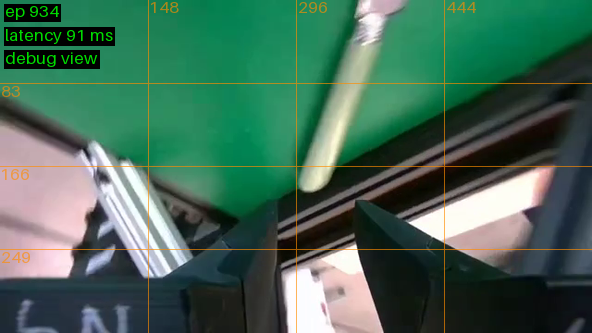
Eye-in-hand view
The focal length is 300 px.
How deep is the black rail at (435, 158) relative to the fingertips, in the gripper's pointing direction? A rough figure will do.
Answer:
3 inches
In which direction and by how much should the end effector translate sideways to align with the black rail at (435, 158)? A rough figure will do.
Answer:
Right: 3 inches
